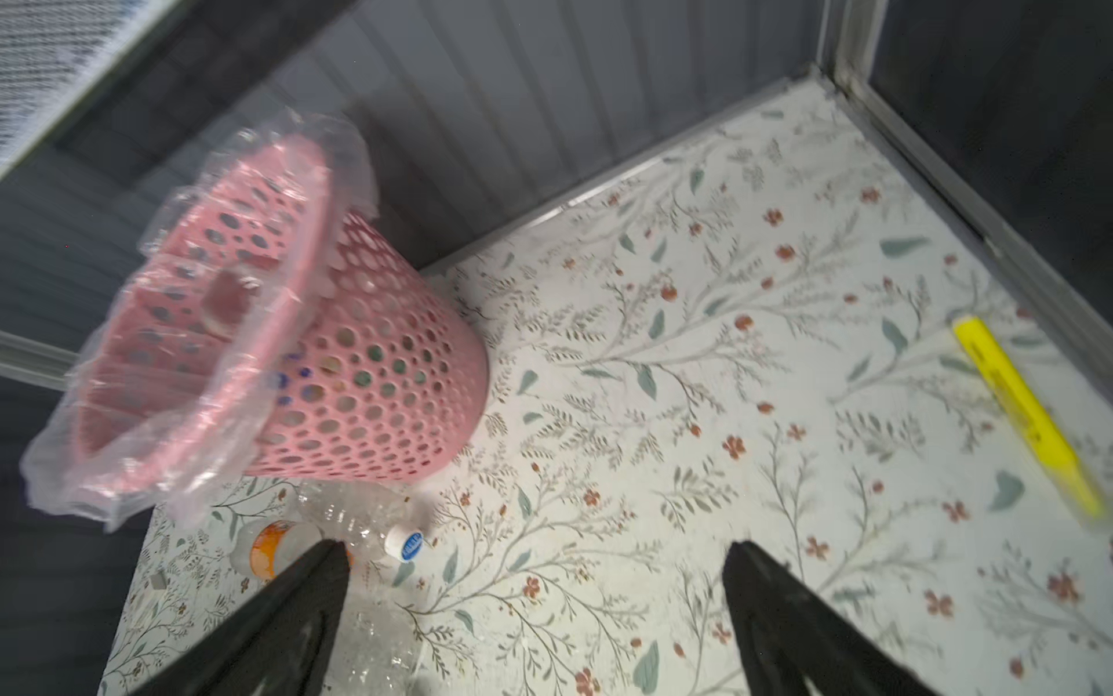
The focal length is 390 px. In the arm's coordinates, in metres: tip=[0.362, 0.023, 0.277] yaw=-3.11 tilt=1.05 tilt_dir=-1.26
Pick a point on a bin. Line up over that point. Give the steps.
Bin: pixel (373, 386)
Spot straight below the gripper: (680, 573)
Gap right in the picture ≈ -0.183 m
Gap up in the picture ≈ 0.118 m
Picture right, in the arm's axes = (cos(yaw), sin(yaw)) = (cos(-3.11), sin(-3.11)) = (-1.000, -0.032)
Picture up, in the arm's axes = (-sin(yaw), cos(yaw)) = (0.032, -1.000)
Move = gap right × picture right + gap up × picture up = -0.183 × (-1.000, -0.032) + 0.118 × (0.032, -1.000) = (0.187, -0.112) m
Goal = tip + move = (0.362, 0.023) + (0.187, -0.112) = (0.549, -0.089) m
Length of the move = √(0.187² + (-0.112)²) = 0.218 m
Lined up to begin with (within 0.02 m)? 0.218 ≥ 0.02, so no
